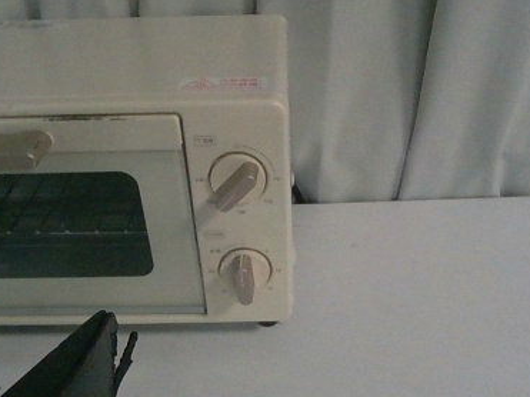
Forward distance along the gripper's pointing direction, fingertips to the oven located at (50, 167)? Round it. About 24 centimeters.
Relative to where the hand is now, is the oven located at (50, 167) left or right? Left.
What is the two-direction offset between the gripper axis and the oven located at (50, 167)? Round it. 15 centimeters to the left, 10 centimeters down.
